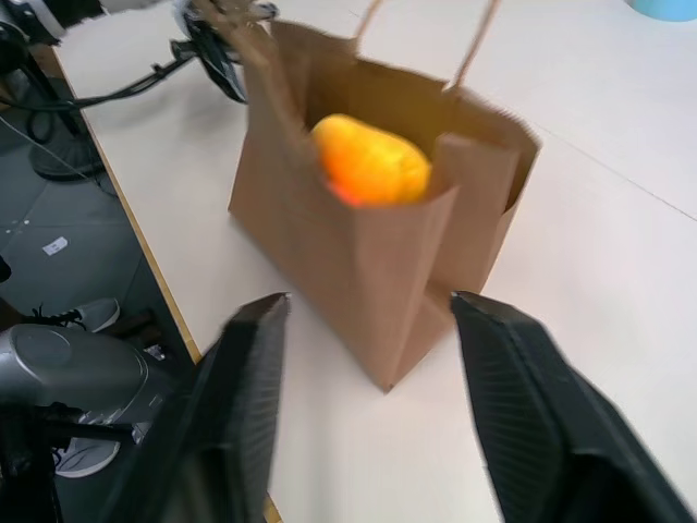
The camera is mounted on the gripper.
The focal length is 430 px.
How far is the yellow-orange toy at column 369, row 161 from me, looking through this camera? Answer in m. Answer in a sentence.
Answer: Relative to the camera, the yellow-orange toy at column 369, row 161 sits at a depth of 0.216 metres.
For my depth test, please say which of the surface at column 494, row 357 and the surface at column 653, row 192 is the farther object. Answer in a sentence.
Answer: Looking at the surface at column 494, row 357 and the surface at column 653, row 192, the one further back is the surface at column 653, row 192.
Tell me if the surface at column 673, row 204 is farther away than the surface at column 61, row 373. Yes or no?
Answer: No.
What's the 3D distance the surface at column 541, row 371 to the yellow-orange toy at column 369, row 161? Answer in m. Answer in a sentence.
Answer: The 3D distance between the surface at column 541, row 371 and the yellow-orange toy at column 369, row 161 comes to 0.166 metres.
Does the surface at column 233, row 265 lie farther from the camera than the surface at column 95, row 368? Yes or no?
Answer: No.
Please tell me the depth of the surface at column 541, row 371 as seen from the camera. Answer in m. Answer in a sentence.
Answer: In this image, the depth of the surface at column 541, row 371 is roughly 0.065 metres.
